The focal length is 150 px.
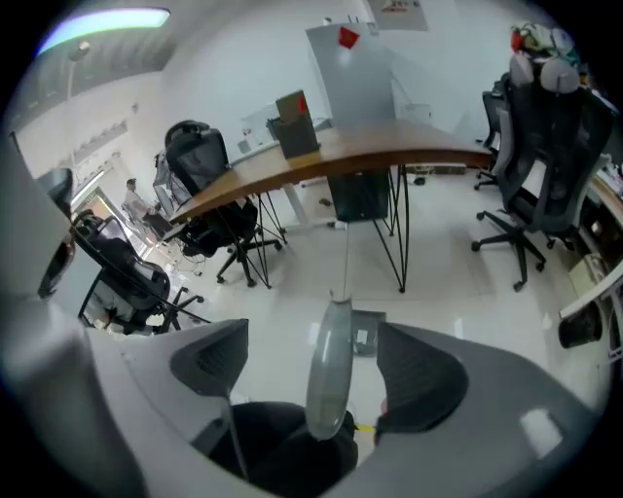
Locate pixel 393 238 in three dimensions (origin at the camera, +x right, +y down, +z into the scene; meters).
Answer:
(0.582, -0.081, 0.976)

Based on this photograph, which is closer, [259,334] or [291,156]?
[291,156]

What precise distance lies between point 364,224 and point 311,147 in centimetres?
94.6

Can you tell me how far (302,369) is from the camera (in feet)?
2.04

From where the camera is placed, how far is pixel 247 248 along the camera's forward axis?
118.9cm

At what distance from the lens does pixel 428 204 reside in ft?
3.55

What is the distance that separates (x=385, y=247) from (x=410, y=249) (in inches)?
16.33

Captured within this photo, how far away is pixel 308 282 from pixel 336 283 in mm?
187

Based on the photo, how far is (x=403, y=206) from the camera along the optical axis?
115.4 cm

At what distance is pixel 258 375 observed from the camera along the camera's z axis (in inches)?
25.05

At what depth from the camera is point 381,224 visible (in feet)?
3.61

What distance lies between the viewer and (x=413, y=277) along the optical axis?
756 mm

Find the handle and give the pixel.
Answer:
[329, 349]

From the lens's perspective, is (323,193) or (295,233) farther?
(323,193)

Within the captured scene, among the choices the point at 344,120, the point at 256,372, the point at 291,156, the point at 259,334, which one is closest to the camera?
the point at 291,156

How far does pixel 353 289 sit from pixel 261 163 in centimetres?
77.3

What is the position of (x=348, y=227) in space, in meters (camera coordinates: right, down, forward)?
(0.298, -0.189, 1.181)

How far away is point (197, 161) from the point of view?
566mm
